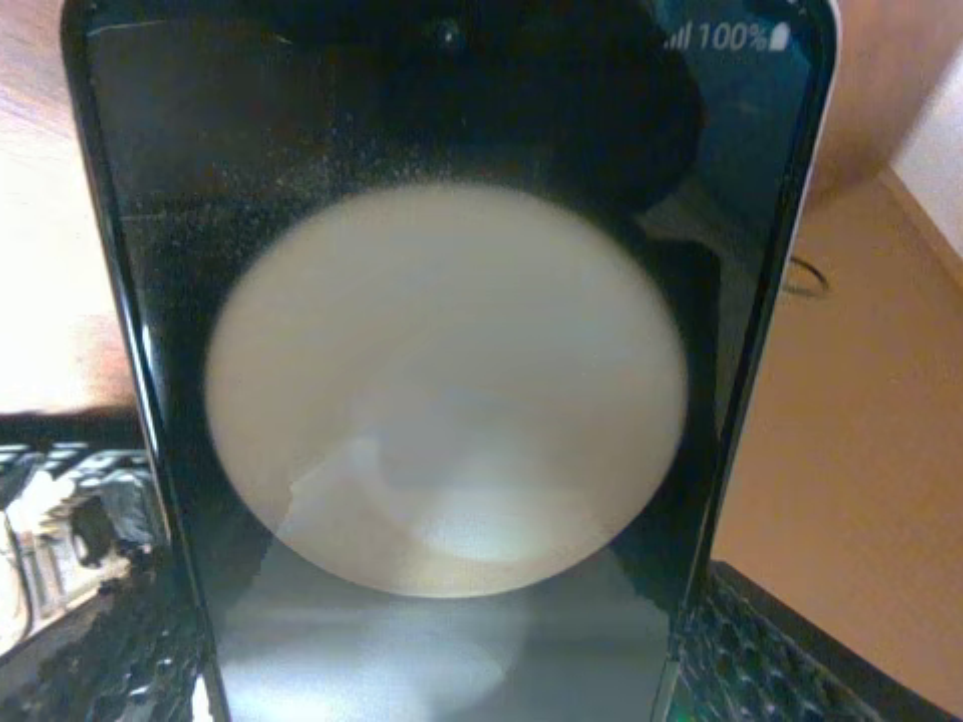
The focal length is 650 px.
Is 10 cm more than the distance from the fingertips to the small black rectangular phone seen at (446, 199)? Yes
